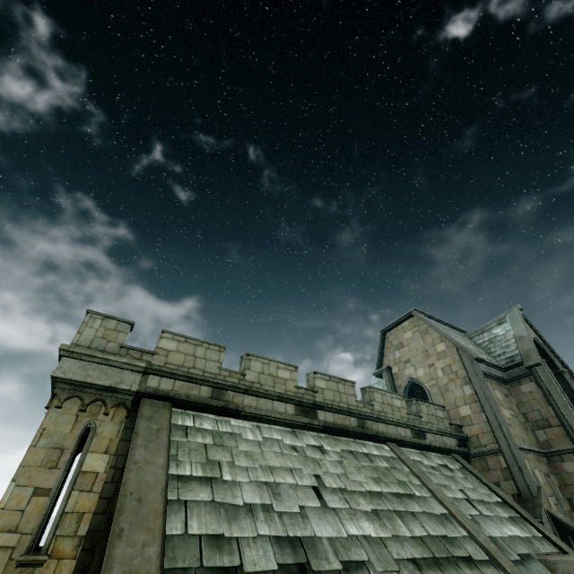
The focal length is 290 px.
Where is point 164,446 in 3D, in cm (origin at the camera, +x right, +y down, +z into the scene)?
(-285, 371, 668)

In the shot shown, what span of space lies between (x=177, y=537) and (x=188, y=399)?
380cm

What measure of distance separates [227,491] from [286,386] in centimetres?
452

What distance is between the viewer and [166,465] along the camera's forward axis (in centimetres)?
619

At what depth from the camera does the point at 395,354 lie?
19.9 m

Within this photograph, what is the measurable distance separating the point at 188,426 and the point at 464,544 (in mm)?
8154

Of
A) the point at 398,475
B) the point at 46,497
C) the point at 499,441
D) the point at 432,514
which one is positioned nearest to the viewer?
the point at 46,497

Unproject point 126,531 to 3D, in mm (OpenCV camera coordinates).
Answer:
(-2584, 3945, 4633)

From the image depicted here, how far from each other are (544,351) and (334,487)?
1691 centimetres

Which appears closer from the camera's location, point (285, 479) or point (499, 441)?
point (285, 479)

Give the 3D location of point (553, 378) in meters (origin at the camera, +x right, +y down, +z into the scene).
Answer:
(13.79, 4.71, 14.84)

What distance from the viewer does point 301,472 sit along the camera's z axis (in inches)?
313

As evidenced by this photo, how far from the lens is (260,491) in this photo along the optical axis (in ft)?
22.1

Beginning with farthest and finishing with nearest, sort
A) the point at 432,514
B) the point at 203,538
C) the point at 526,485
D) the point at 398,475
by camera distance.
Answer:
the point at 526,485 > the point at 398,475 > the point at 432,514 > the point at 203,538

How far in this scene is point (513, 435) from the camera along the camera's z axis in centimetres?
1330

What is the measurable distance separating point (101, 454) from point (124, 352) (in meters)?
2.56

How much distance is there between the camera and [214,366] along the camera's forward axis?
31.3 ft

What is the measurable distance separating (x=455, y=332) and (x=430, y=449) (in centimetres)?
971

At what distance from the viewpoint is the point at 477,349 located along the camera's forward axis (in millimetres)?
17656

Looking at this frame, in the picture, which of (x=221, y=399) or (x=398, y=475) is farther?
(x=398, y=475)

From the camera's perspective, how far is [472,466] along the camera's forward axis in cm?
1278

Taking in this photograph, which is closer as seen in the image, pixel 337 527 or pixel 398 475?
pixel 337 527

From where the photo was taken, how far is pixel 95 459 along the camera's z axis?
22.6 ft
